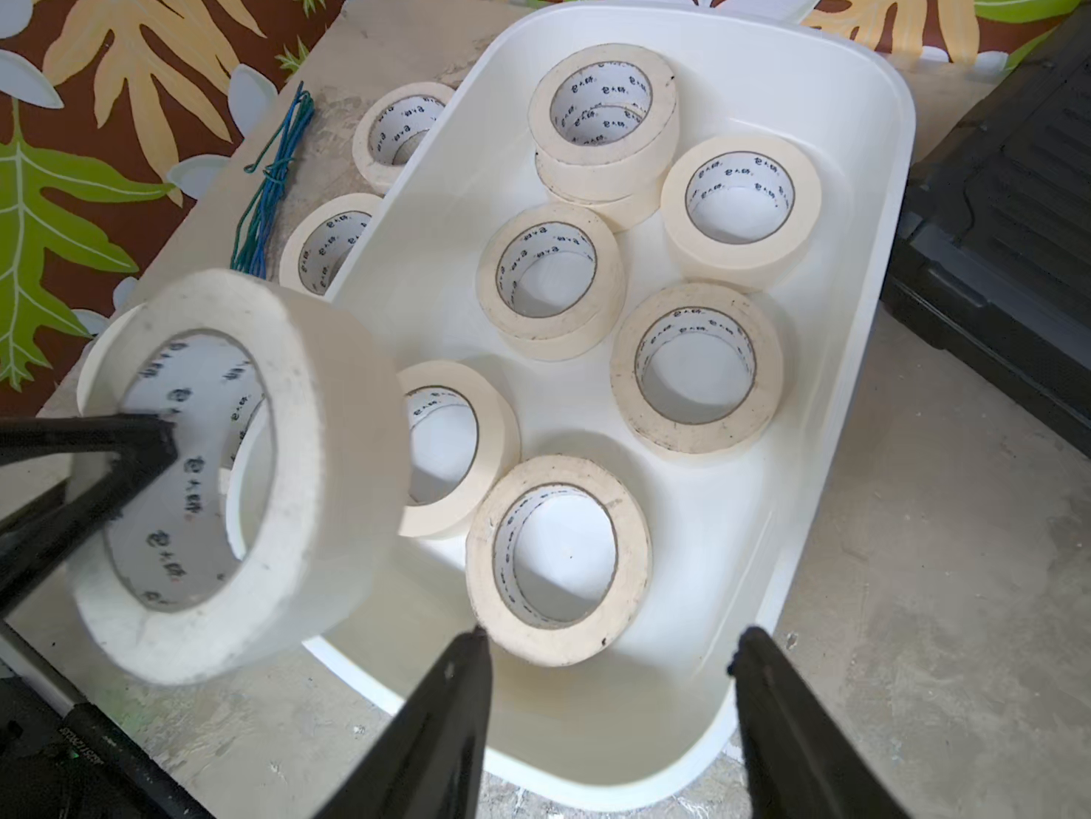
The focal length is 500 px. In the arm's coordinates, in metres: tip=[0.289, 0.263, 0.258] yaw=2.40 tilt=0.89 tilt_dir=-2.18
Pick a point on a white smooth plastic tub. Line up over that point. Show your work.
White smooth plastic tub: at (606, 731)
Spot straight below the gripper: (671, 627)
Gap right in the image: about -0.036 m
Gap up in the image: about -0.047 m
Image right, in the arm's axes = (cos(yaw), sin(yaw)) = (cos(2.40), sin(2.40)) = (-0.737, 0.675)
Image up, in the arm's axes = (-sin(yaw), cos(yaw)) = (-0.675, -0.737)
Move = gap right * image right + gap up * image up = -0.036 * (-0.737, 0.675) + (-0.047) * (-0.675, -0.737) = (0.058, 0.010) m
Goal = tip + move = (0.289, 0.263) + (0.058, 0.010) = (0.347, 0.273) m
Length of the move = sqrt(0.058^2 + 0.010^2) = 0.059 m
Lined up before the move (within 0.02 m)? 0.059 >= 0.02, so no
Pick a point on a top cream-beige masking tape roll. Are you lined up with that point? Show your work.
Top cream-beige masking tape roll: at (606, 114)
Spot straight below the gripper: (671, 627)
Gap right in the image: about -0.037 m
Gap up in the image: about 0.377 m
Image right, in the arm's axes = (cos(yaw), sin(yaw)) = (cos(2.40), sin(2.40)) = (-0.737, 0.675)
Image up, in the arm's axes = (-sin(yaw), cos(yaw)) = (-0.675, -0.737)
Move = gap right * image right + gap up * image up = -0.037 * (-0.737, 0.675) + 0.377 * (-0.675, -0.737) = (-0.227, -0.303) m
Goal = tip + move = (0.289, 0.263) + (-0.227, -0.303) = (0.062, -0.040) m
Length of the move = sqrt((-0.227)^2 + (-0.303)^2) = 0.379 m
Lined up (within 0.02 m)? 0.379 >= 0.02, so no
